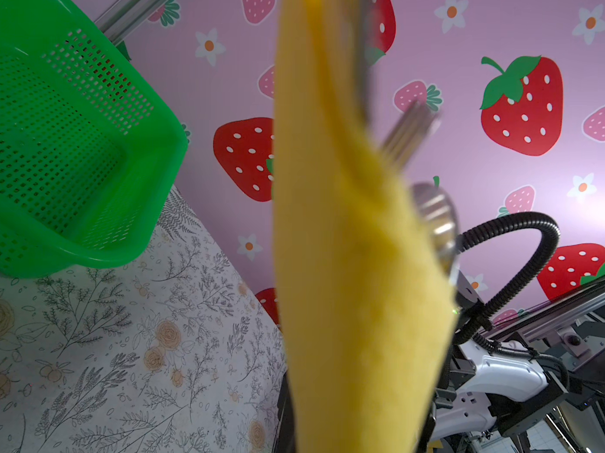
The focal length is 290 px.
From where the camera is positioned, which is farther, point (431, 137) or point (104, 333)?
point (431, 137)

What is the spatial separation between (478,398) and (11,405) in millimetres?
532

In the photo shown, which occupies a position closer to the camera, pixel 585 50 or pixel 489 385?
pixel 489 385

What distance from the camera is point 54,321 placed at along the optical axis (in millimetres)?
323

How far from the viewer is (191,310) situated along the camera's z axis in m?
0.489

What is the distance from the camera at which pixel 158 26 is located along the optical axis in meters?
0.621

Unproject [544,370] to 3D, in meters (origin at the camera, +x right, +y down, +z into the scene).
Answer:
(0.338, 0.189, 0.367)

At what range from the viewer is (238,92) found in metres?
0.629

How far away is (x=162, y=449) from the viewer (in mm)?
342

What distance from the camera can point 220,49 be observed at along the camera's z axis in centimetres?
61.2

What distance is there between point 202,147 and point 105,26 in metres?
0.260

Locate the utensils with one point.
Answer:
(410, 131)

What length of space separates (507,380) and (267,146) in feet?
1.877

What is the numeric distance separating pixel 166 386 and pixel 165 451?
66 millimetres

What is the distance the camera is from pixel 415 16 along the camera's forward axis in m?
0.539

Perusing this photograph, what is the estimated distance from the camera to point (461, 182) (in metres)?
0.607

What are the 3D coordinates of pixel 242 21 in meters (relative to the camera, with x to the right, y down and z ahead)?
(-0.113, -0.377, 0.591)

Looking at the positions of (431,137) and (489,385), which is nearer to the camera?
(489,385)
